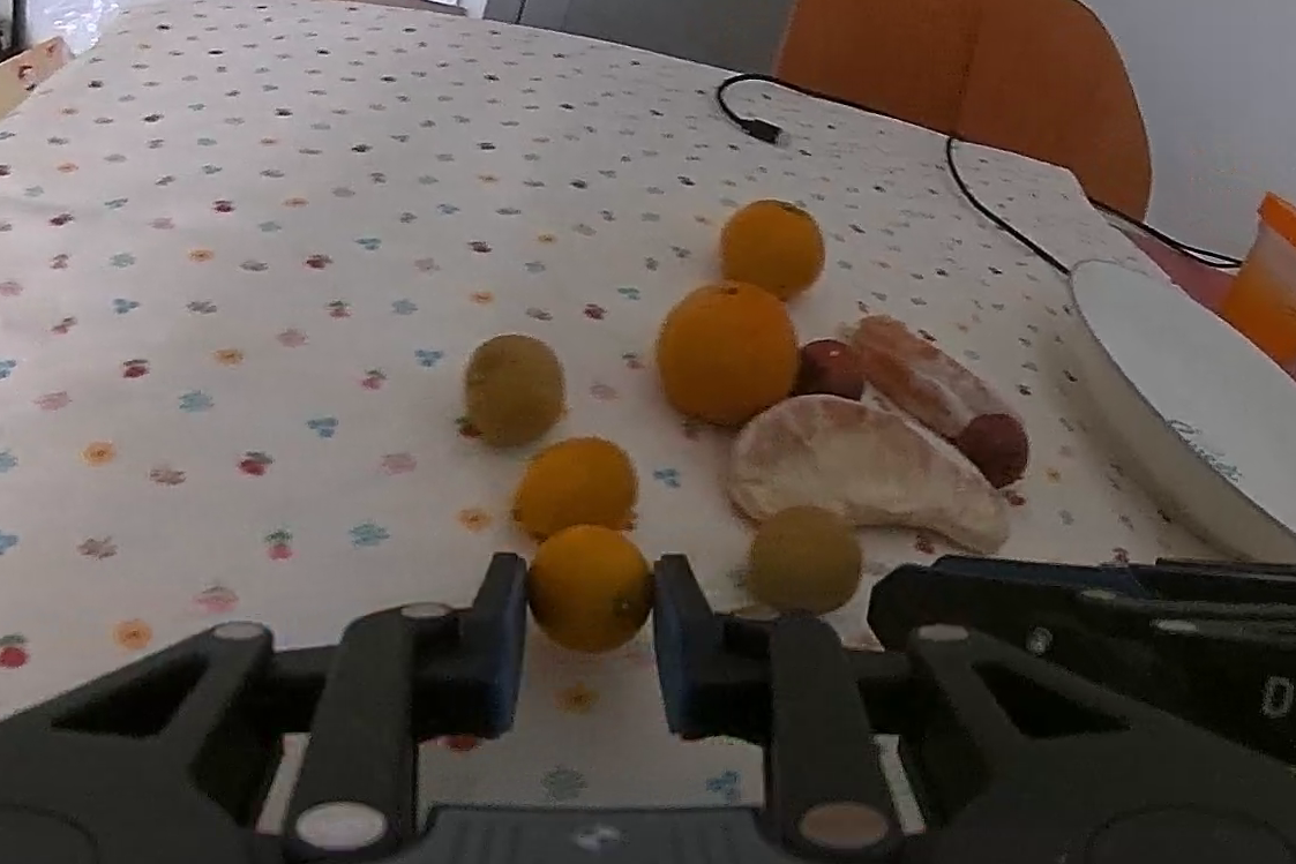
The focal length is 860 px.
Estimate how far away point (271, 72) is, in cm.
36.8
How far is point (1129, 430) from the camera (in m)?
0.28
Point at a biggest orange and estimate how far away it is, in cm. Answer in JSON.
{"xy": [728, 337], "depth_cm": 23.5}
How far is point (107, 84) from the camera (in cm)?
31.6
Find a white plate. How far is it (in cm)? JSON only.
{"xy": [1228, 441], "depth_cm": 34.3}
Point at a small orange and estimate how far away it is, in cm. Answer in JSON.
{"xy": [773, 248], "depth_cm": 30.2}
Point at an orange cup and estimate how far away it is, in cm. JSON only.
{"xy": [1293, 275], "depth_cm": 45.5}
